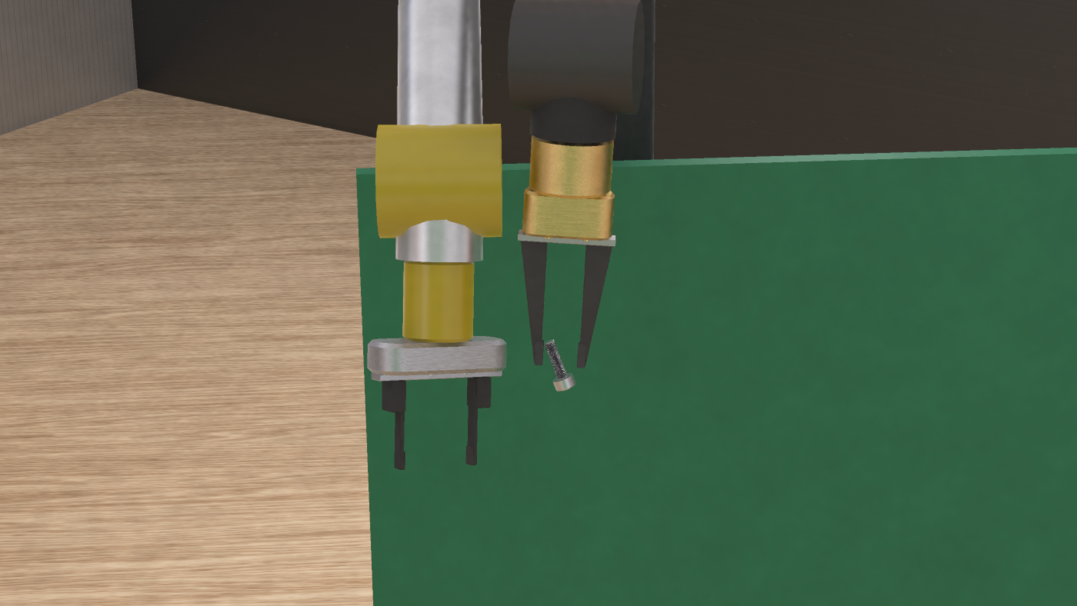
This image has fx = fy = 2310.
[request] Which is nearer to us in this shot, the bolt at pixel x=562, y=377 or the surface at x=337, y=554?
[reply] The bolt at pixel x=562, y=377.
[request] Give the depth of the surface at x=1015, y=45 relative to the camera. (in meters) A rough figure will do.
[reply] Roughly 5.5m.
[request] The surface at x=602, y=268 is how far from the camera (meters)? A rough figure will do.
[reply] Roughly 2.0m.
